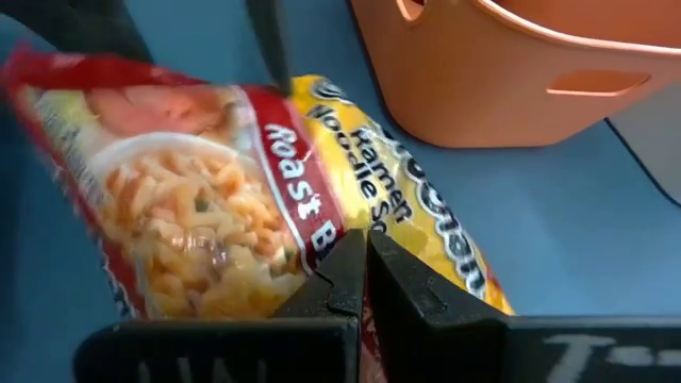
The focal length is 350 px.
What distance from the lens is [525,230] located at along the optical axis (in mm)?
168

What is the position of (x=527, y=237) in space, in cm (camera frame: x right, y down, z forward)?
(9.2, 2.3, 16.7)

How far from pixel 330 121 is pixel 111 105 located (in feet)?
0.203

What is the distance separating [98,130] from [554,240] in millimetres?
192

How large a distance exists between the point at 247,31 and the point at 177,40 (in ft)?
0.121

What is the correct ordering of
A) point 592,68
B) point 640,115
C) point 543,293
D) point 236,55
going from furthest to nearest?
1. point 640,115
2. point 236,55
3. point 543,293
4. point 592,68

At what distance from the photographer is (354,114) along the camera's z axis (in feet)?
0.400

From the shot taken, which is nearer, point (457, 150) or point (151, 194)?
point (151, 194)

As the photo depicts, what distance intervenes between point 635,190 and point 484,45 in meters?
0.167

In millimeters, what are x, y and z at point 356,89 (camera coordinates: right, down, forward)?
(10, -54, 187)

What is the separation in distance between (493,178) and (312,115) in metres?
0.113

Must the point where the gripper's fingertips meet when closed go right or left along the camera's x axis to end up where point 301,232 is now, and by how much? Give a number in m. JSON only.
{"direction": "left", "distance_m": 0.020}

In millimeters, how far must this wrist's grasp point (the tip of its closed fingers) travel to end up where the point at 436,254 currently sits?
21

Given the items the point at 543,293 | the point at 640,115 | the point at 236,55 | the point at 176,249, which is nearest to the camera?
the point at 176,249

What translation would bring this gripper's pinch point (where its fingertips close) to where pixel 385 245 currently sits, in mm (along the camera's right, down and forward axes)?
(2, -4, -17)

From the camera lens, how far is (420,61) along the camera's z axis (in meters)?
0.137

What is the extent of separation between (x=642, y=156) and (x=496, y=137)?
128mm

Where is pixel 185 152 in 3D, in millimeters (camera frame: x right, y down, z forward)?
(-38, -9, 87)

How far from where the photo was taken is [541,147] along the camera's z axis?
0.202 metres

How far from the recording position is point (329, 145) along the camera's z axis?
0.108m

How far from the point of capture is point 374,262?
89 millimetres

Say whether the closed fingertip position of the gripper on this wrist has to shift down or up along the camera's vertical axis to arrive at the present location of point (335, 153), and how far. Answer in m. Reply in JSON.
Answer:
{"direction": "up", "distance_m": 0.030}

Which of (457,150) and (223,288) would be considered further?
(457,150)

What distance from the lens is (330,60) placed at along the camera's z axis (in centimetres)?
19.4

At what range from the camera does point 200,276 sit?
77mm

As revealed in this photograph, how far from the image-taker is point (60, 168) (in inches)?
3.49

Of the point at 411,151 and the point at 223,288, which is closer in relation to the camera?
the point at 223,288
